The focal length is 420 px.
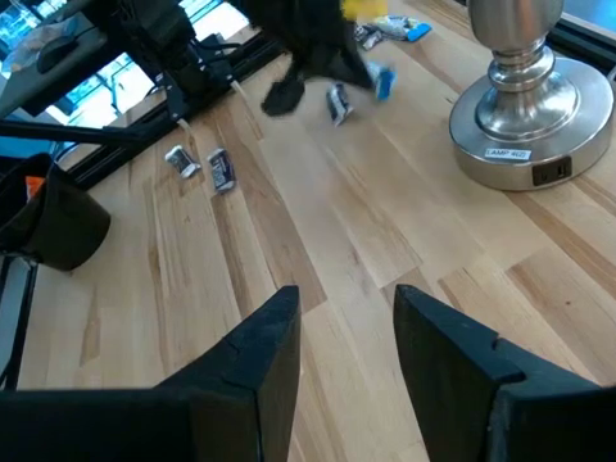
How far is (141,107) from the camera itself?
0.80 meters

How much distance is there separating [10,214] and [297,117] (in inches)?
17.71

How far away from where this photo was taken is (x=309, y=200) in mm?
459

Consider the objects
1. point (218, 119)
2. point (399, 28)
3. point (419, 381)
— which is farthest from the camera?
point (218, 119)

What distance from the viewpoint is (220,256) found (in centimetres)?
47.6

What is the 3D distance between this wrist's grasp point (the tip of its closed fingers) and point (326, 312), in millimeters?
268

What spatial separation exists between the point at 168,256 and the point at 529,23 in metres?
0.44

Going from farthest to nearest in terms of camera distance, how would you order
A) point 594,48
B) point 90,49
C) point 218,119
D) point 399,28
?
point 90,49
point 218,119
point 399,28
point 594,48

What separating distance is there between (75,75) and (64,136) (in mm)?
507

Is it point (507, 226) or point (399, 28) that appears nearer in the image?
point (507, 226)

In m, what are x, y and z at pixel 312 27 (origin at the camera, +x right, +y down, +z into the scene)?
(0.005, -0.198, 0.404)

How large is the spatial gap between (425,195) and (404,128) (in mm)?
99

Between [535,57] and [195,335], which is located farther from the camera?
[195,335]

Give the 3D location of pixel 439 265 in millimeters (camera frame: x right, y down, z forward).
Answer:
(110, 28, 346)

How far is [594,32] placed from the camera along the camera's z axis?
0.38m

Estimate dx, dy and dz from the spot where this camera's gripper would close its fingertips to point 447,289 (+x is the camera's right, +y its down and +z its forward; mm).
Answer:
(100, 28, 223)

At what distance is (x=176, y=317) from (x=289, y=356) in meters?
0.40

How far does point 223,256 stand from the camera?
0.47 meters

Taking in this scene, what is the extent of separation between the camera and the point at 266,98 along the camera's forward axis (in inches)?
17.40

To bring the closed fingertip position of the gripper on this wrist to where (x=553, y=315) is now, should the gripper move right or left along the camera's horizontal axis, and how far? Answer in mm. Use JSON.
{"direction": "right", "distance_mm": 160}

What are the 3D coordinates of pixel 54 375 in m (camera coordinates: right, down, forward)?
(-0.301, 0.172, 0.494)

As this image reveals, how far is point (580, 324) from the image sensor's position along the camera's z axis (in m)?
0.28

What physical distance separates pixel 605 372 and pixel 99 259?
0.58 meters

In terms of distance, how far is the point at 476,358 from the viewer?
6.6 cm

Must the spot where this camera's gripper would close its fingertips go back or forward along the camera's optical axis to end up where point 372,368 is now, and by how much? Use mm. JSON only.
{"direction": "forward", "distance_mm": 215}

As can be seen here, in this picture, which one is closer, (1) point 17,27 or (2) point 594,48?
(2) point 594,48

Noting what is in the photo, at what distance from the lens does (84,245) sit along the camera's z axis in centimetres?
59.7
